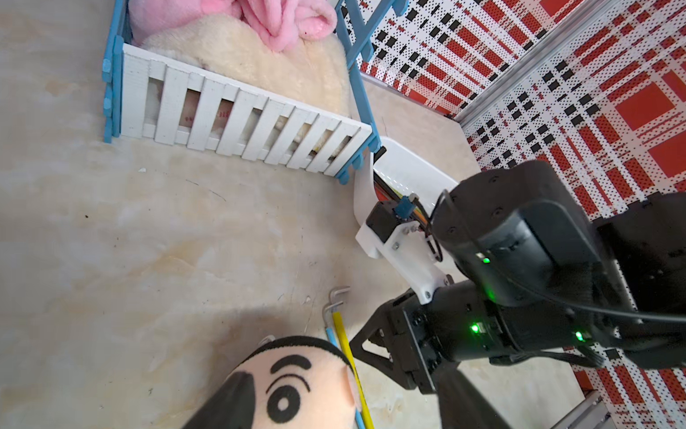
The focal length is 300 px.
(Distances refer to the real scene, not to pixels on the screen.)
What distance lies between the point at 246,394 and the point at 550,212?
148 millimetres

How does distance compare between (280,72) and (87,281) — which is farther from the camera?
(280,72)

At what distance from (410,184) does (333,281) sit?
0.27m

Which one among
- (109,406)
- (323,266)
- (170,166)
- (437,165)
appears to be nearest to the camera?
(109,406)

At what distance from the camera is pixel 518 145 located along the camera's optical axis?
84.9cm

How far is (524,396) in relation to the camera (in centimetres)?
51.0

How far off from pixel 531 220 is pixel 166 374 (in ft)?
0.95

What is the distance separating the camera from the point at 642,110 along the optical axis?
65.3cm

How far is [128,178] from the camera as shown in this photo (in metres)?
0.30

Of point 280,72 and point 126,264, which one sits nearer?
point 126,264

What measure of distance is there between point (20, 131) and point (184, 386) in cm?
26.0

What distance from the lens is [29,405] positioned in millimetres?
200

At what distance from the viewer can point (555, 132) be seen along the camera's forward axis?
0.78 metres

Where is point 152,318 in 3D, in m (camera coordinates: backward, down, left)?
(-0.261, 0.086, 0.168)

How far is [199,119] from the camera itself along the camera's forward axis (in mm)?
325

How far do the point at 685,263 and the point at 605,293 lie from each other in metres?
0.04

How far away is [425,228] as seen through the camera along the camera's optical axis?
0.28m

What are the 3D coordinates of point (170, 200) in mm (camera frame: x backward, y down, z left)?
(-317, -14, 184)

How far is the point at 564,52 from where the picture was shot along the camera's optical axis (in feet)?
2.55

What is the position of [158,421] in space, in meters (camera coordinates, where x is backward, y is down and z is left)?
(-0.233, 0.153, 0.146)

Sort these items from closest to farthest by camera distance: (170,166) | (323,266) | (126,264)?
(126,264) < (170,166) < (323,266)

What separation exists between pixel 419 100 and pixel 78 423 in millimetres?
919

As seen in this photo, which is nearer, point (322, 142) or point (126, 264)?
point (126, 264)
